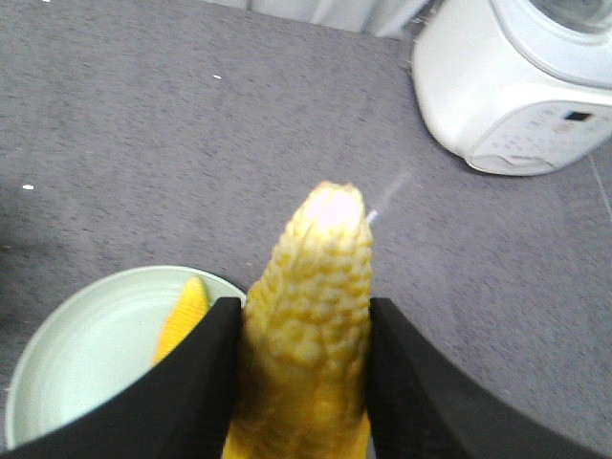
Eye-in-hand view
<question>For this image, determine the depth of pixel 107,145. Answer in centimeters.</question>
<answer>Approximately 46.0 centimeters.</answer>
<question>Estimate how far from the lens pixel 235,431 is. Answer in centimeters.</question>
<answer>I'd say 11.1 centimeters.</answer>
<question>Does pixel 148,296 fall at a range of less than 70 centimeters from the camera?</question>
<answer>Yes.</answer>
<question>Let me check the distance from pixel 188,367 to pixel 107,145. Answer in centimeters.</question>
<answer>42.5 centimeters</answer>
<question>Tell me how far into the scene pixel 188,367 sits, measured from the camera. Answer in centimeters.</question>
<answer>8.3 centimeters.</answer>
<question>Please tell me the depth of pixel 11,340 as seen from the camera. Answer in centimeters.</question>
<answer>Roughly 37.1 centimeters from the viewpoint.</answer>
